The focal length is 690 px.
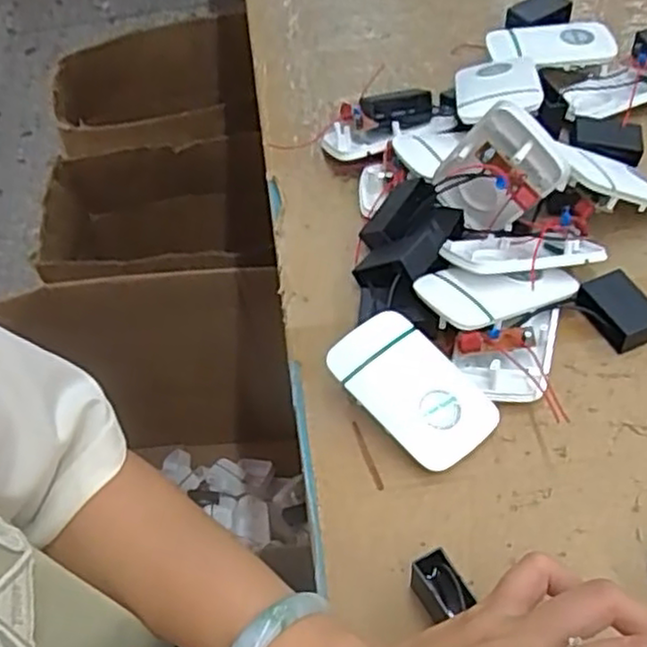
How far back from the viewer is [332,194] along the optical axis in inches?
21.50

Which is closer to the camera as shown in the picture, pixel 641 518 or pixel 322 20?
pixel 641 518

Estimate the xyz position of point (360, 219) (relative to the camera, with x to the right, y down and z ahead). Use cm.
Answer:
(2.8, -6.5, 52.2)

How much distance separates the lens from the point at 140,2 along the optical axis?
8.200 feet

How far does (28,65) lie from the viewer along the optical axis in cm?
228.8

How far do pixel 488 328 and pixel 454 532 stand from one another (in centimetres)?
12.3

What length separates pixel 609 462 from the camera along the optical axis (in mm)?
367

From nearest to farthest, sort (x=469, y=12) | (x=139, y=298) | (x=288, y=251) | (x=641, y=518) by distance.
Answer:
(x=641, y=518) → (x=288, y=251) → (x=469, y=12) → (x=139, y=298)

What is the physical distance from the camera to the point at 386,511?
0.357 meters

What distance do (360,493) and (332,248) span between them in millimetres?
196

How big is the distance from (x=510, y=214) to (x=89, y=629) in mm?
343

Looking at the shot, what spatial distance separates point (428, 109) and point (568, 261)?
0.183 metres

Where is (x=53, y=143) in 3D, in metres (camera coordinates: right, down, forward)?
(-0.711, -0.436, 2.063)

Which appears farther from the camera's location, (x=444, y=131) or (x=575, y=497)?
(x=444, y=131)

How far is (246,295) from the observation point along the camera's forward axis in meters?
1.074

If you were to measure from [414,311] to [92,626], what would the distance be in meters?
0.250

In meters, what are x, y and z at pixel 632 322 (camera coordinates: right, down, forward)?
(0.182, 0.003, 0.410)

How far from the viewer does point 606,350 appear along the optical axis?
1.372 feet

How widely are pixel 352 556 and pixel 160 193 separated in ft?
3.693

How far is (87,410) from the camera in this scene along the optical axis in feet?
1.116

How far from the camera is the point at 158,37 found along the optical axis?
4.979 feet

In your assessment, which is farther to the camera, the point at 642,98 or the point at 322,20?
the point at 322,20

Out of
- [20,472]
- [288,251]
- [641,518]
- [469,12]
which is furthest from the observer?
[469,12]
